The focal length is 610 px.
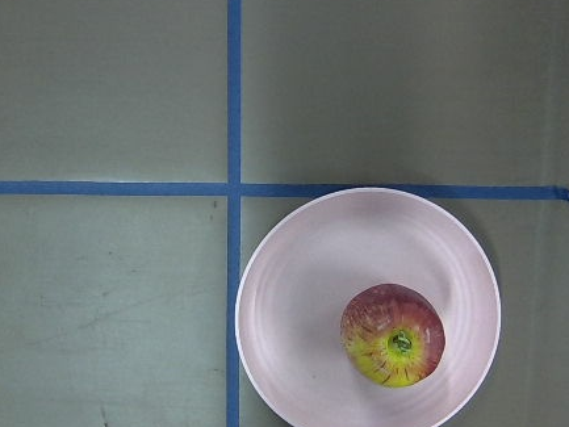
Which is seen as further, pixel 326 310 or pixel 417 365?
pixel 326 310

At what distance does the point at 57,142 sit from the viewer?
18.23 inches

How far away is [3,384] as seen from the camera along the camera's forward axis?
0.48m

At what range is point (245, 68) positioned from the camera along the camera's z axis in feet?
1.51

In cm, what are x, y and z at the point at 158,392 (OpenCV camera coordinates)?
(-10.2, 14.4, 48.4)

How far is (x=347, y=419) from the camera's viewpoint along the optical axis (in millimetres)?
475

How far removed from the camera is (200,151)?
0.47 meters

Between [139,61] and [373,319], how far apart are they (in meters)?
0.26

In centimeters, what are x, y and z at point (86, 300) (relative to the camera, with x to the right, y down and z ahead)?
(-15.7, 6.9, 47.5)

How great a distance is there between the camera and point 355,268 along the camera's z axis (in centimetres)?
47.3

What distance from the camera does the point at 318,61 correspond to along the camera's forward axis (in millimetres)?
462

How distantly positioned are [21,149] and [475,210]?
35.2 cm

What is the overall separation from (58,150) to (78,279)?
0.10 m

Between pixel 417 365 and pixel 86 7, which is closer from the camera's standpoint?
pixel 417 365

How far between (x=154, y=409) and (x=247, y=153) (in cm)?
21.9

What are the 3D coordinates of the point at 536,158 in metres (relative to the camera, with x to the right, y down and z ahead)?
(0.194, -0.042, 0.472)

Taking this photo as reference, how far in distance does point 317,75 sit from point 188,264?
0.18m

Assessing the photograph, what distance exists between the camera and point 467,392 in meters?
0.46

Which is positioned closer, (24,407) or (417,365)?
(417,365)

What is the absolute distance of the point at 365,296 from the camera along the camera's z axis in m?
0.43

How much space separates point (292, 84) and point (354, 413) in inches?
10.26
